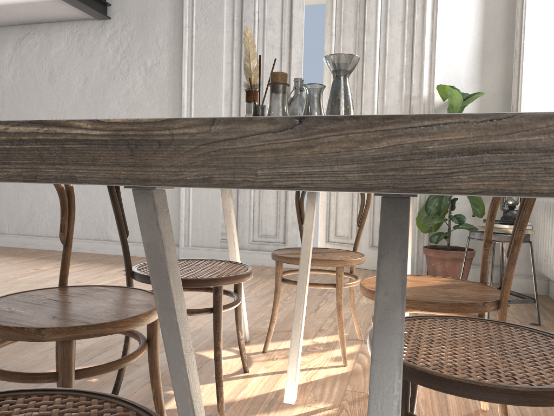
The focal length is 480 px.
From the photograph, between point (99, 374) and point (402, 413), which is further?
point (99, 374)

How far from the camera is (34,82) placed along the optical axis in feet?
17.3

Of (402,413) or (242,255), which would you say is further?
(242,255)

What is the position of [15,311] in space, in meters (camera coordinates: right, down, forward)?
(-0.61, 0.23, 1.11)

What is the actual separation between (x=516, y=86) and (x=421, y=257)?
157cm

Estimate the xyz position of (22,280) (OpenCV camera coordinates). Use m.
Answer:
(-1.92, 0.52, 3.63)

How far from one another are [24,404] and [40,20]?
5463 mm

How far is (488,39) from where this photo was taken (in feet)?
13.1

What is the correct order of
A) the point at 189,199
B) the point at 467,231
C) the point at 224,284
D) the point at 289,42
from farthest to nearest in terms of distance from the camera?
1. the point at 189,199
2. the point at 289,42
3. the point at 467,231
4. the point at 224,284

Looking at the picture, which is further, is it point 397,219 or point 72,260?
point 72,260

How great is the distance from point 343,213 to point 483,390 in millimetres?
3988

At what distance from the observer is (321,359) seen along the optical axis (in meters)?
2.11

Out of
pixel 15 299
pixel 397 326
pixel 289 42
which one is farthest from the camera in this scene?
pixel 289 42

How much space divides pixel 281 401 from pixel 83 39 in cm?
469

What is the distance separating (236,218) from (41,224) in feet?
7.54

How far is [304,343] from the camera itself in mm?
2337

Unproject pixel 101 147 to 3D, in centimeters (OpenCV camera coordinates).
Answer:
(-8, -3, 22)

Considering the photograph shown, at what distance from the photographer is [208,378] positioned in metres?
1.87

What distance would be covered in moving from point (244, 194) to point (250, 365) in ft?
9.14

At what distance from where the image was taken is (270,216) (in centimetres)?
463

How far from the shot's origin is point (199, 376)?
1.89 meters

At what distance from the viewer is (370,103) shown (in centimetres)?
448

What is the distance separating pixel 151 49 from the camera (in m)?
4.87
